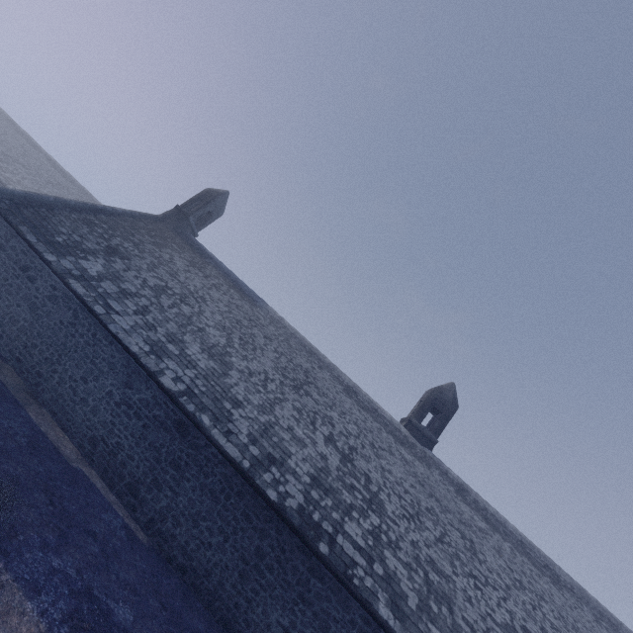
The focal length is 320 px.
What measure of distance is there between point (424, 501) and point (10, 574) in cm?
1306

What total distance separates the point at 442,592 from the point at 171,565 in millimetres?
8350

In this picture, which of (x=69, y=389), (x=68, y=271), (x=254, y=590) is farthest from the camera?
(x=68, y=271)

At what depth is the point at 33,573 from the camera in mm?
5191

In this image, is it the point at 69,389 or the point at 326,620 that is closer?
the point at 326,620

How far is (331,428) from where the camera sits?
43.7 feet

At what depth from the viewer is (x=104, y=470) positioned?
9.23 m

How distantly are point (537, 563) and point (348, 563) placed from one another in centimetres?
1151

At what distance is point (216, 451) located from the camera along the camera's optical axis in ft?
31.8

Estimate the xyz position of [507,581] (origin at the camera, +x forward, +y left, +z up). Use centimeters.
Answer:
(1234, -746, -1031)

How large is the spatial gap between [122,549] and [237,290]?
12.8 metres

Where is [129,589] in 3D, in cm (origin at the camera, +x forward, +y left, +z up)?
(660, 391, -570)

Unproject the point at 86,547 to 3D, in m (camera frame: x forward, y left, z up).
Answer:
(6.59, 4.79, -4.81)

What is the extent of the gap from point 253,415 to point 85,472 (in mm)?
4923

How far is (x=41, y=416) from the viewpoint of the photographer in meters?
9.18

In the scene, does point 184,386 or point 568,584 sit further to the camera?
point 568,584

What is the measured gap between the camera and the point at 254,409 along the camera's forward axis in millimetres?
11539

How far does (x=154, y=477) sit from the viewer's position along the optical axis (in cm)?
927

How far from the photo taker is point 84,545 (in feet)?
21.6

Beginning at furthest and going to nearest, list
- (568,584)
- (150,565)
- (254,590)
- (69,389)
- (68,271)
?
(568,584) > (68,271) > (69,389) > (254,590) > (150,565)

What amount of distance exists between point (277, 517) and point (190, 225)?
17476 mm

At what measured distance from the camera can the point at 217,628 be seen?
26.1 feet

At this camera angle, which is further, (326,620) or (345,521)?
(345,521)
